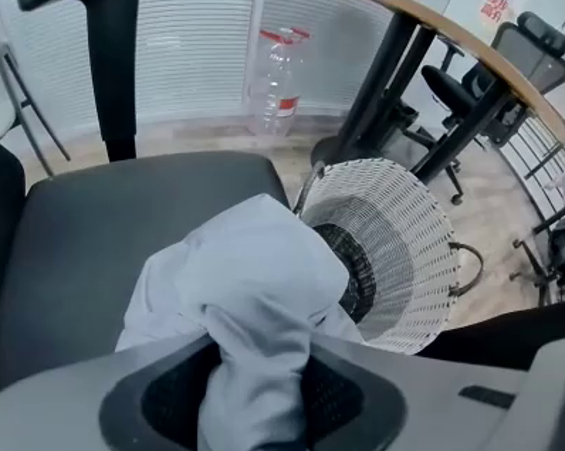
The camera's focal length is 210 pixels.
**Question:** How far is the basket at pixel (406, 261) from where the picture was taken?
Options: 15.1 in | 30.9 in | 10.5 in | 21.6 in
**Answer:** 21.6 in

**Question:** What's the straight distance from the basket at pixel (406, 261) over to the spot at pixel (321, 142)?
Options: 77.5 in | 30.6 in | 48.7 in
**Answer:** 30.6 in

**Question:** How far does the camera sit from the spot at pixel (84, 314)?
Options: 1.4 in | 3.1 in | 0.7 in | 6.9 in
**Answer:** 6.9 in

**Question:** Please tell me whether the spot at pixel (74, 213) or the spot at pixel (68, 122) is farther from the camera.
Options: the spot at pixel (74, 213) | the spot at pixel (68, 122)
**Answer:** the spot at pixel (68, 122)

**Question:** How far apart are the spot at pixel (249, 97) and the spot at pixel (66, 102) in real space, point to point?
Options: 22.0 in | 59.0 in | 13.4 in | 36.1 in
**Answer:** 36.1 in

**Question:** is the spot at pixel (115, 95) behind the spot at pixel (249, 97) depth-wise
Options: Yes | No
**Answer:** No

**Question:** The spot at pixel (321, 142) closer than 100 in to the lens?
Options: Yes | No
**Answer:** Yes

